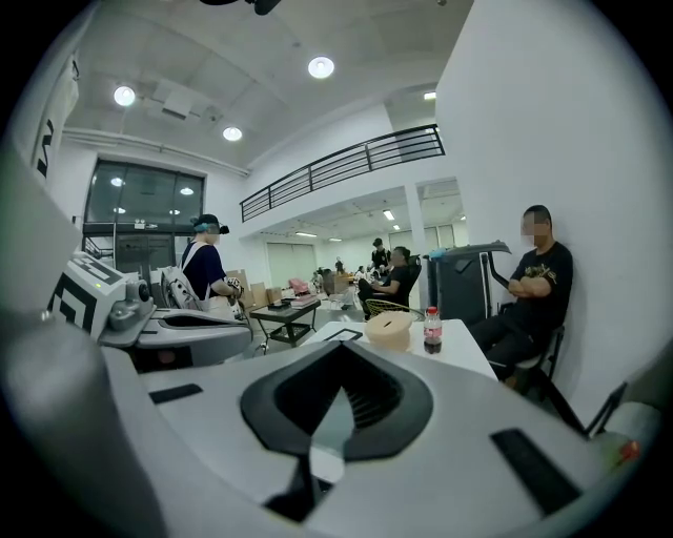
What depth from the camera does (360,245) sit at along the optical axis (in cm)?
675.4

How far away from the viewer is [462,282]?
1096 mm

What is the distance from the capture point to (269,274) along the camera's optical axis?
632.8 centimetres

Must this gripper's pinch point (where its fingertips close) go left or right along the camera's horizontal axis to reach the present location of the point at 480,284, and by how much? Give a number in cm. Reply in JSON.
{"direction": "right", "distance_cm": 111.4}

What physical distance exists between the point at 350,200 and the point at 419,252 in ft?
5.81

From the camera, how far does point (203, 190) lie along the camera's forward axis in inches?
160.92

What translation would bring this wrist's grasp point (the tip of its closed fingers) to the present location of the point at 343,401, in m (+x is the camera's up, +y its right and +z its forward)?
(-0.280, 0.011, 0.212)

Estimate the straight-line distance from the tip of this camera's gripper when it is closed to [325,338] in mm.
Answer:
661

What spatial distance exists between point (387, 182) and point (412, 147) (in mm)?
990

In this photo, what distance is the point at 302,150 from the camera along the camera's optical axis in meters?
3.88

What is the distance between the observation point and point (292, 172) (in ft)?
12.94

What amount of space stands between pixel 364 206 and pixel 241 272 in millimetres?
4666

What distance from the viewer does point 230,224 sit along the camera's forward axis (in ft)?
15.88

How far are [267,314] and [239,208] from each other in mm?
5375

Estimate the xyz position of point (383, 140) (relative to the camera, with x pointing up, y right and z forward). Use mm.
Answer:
(2749, 909, 2871)

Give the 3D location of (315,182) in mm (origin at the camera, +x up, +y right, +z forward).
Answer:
(2092, -637, 3663)

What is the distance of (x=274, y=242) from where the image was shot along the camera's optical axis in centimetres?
660.3

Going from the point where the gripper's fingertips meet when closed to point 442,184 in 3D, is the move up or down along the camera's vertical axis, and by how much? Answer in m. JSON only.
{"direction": "up", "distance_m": 1.717}

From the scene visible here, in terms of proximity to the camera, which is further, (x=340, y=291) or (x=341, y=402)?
(x=340, y=291)

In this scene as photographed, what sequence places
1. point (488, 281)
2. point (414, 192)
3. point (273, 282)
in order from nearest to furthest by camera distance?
point (488, 281), point (414, 192), point (273, 282)

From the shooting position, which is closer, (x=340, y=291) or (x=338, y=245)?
(x=340, y=291)

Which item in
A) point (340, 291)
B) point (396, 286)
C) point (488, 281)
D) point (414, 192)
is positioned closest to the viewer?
point (488, 281)

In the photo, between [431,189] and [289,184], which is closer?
[431,189]

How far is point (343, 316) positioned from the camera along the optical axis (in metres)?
3.15

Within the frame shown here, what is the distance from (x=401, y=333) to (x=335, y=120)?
5.11 metres

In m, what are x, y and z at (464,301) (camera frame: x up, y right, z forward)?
(-0.288, 1.007, 1.099)

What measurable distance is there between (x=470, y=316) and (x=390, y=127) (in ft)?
12.83
